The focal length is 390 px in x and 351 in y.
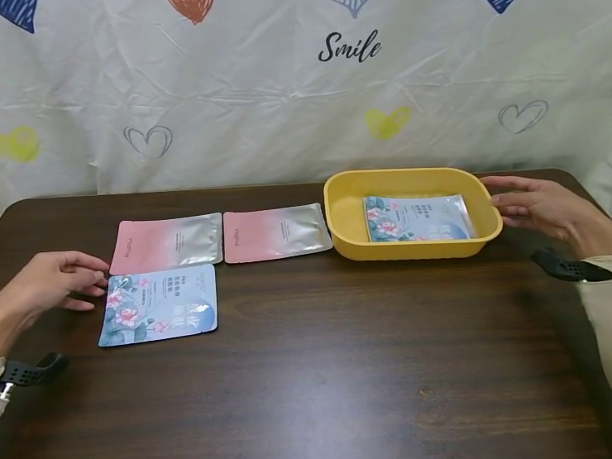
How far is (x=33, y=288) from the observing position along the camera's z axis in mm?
440

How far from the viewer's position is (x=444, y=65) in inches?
21.95

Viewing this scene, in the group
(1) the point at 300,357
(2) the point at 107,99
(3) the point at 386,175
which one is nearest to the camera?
(1) the point at 300,357

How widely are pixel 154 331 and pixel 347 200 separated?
14.17 inches

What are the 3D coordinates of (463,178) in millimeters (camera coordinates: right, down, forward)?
(252, -91, 626)

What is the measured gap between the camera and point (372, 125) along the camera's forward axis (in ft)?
2.083

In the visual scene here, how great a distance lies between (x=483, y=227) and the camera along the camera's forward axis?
0.594m

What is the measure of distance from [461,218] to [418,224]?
69mm

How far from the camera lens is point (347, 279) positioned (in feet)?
1.862

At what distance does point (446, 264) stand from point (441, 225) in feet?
0.221

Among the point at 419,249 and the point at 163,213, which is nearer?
the point at 419,249

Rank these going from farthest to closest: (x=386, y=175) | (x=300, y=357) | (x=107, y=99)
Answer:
(x=386, y=175) > (x=107, y=99) > (x=300, y=357)

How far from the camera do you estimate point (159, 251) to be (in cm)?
59.6

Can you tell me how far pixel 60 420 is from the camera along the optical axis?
0.444 m

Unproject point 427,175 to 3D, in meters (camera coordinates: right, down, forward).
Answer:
(0.198, -0.098, 0.637)

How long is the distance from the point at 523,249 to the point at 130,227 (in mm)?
622

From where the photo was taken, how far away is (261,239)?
60.4 cm

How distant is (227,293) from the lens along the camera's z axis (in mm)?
550

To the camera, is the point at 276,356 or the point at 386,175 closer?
the point at 276,356

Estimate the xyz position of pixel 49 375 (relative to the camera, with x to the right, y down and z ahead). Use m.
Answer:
(-0.278, 0.175, 0.426)

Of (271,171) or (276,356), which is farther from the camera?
(271,171)

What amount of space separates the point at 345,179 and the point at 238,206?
20.5 centimetres

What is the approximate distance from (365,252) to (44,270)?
41.6 centimetres
